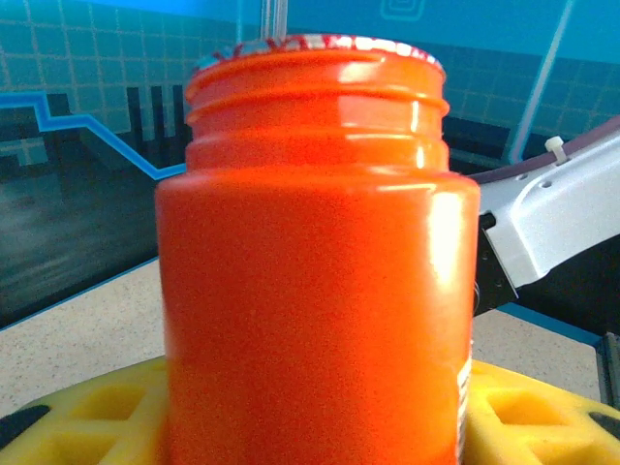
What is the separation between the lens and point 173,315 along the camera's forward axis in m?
0.054

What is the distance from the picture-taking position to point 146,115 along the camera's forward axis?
0.615 m

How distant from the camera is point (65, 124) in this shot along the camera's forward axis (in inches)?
20.20

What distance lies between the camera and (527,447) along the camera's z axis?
0.052 m

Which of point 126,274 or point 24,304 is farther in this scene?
point 126,274

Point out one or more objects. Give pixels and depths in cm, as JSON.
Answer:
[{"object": "orange bottle", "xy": [310, 270], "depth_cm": 4.6}]

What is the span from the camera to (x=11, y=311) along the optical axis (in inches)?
20.73

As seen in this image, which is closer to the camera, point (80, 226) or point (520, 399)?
point (520, 399)

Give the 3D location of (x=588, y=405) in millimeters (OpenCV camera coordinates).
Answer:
(46, 29, 61)

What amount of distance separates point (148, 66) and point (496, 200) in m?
0.568

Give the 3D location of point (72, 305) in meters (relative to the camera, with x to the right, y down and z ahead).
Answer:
(-0.356, 0.110, 0.559)

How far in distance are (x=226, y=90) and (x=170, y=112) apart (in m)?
0.670

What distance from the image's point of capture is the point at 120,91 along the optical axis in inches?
22.25

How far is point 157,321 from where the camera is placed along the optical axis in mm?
549

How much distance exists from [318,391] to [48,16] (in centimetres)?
59.6

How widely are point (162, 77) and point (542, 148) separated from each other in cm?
62.6

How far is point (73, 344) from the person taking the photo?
1.618ft

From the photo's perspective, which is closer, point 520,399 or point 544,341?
point 520,399
